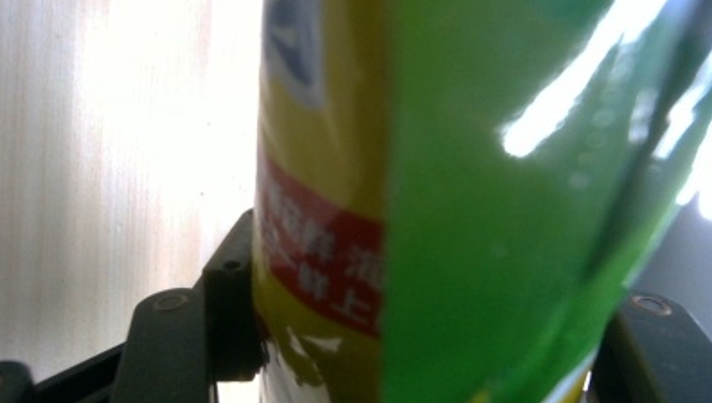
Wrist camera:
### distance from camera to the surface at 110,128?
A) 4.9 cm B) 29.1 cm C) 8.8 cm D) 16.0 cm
D) 16.0 cm

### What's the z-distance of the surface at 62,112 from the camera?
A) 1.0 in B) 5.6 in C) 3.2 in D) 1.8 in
B) 5.6 in

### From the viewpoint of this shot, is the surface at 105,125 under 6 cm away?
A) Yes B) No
B) No

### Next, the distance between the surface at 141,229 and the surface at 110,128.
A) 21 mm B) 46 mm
B) 46 mm

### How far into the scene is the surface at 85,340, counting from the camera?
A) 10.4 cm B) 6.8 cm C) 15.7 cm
C) 15.7 cm

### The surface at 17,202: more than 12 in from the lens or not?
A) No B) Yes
A) No

